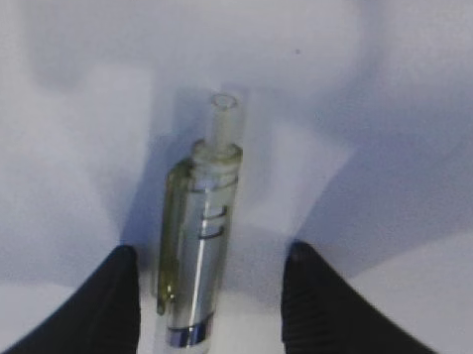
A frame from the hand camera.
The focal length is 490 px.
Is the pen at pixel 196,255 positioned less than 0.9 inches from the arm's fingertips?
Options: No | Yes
Yes
